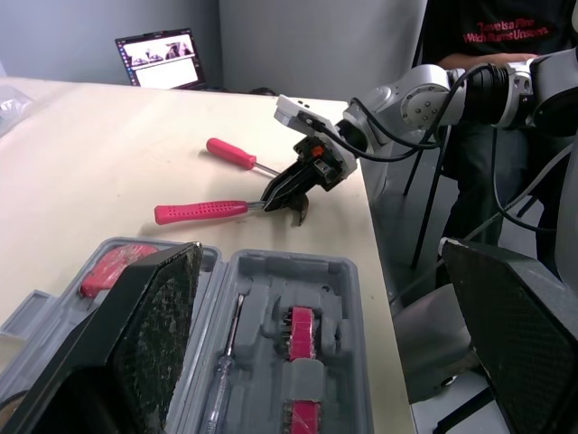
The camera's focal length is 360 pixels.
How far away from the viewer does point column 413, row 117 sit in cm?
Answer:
36.9 centimetres
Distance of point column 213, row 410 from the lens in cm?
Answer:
22.8 centimetres
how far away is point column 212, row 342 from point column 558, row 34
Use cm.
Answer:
119.4 centimetres
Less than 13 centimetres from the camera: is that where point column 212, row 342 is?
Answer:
no
